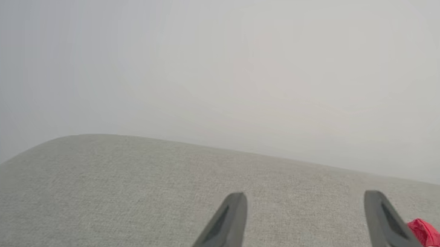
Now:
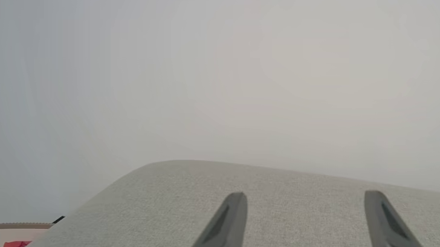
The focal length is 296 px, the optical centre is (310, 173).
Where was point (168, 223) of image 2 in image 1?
[65, 209]
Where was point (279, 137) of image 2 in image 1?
[220, 114]
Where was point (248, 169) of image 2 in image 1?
[177, 147]
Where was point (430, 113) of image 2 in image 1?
[379, 95]
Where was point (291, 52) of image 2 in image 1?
[233, 18]
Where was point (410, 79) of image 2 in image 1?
[360, 57]
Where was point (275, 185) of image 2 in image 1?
[206, 165]
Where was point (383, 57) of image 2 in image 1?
[333, 32]
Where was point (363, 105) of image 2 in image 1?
[311, 82]
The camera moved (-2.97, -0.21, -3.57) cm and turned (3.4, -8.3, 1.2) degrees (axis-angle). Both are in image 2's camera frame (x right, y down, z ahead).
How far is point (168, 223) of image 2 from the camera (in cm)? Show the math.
In image 1: (65, 209)
Lens distortion: too large to triangulate
Estimated depth ≈ 35.2 cm
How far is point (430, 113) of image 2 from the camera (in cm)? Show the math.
In image 1: (379, 95)
Lens distortion: small
Corrected for the turn = (379, 95) rotated by (-3.4, 8.3, -1.2) degrees = (423, 109)
Parallax in x = 423 - 430 = -7 px, too small to triangulate
Estimated depth ≈ 66.7 cm
